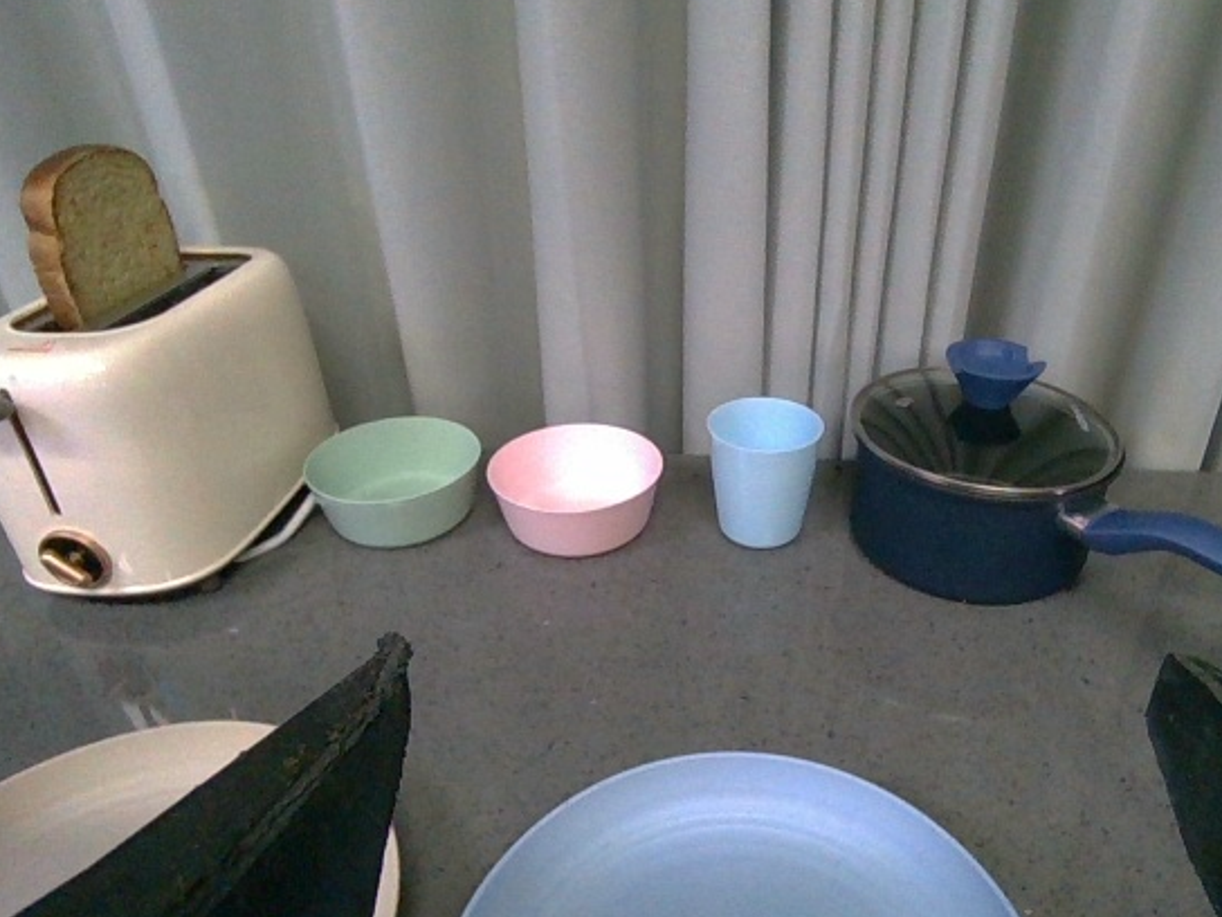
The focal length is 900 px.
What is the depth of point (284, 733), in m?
0.081
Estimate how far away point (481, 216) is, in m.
0.642
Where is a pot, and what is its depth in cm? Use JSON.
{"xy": [985, 466], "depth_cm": 52.1}
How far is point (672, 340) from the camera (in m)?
0.695
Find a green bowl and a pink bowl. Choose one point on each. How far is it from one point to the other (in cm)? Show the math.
Green bowl: pixel (391, 479), depth ≈ 65.4 cm
Pink bowl: pixel (576, 484), depth ≈ 64.4 cm
Difference across the image ≈ 13.6 cm
Depth difference = 65.4 - 64.4 = 1.0 cm
Total distance = √(difference across the image² + depth difference²) = √(13.6² + 1.0²) = 13.6 cm
